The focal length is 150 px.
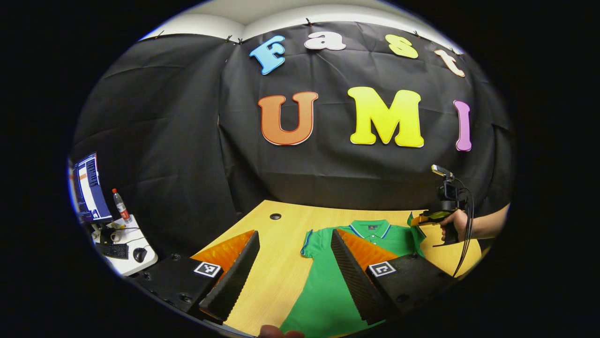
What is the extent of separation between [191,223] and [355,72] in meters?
1.160

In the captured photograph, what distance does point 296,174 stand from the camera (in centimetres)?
69.9

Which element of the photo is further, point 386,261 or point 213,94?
point 213,94

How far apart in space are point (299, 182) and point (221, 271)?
643 mm

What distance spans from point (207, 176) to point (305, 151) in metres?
0.509

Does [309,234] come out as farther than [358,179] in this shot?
No

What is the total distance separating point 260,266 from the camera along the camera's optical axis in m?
0.343

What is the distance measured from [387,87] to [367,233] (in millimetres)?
683

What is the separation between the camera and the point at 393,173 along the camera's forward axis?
1.812 ft

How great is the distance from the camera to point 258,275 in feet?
1.001

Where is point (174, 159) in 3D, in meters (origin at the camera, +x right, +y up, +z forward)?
(-0.574, 0.068, 0.514)

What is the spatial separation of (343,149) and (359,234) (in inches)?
15.21

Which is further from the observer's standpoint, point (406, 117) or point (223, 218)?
point (223, 218)

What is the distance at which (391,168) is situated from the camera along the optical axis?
549mm

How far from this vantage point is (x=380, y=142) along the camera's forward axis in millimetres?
544

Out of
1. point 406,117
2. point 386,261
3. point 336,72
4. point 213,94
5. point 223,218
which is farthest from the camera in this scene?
point 223,218

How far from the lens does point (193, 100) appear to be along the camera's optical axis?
1.744ft

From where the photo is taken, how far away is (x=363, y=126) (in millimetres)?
552

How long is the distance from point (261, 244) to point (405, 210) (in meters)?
0.675

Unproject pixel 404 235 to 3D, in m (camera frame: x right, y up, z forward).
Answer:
(0.384, -0.263, 0.400)

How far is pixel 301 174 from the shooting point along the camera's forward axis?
0.690 m

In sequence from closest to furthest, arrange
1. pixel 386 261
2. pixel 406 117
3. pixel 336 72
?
pixel 386 261 < pixel 406 117 < pixel 336 72

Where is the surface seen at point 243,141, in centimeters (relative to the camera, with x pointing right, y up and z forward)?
(-27.5, 17.7, 70.1)
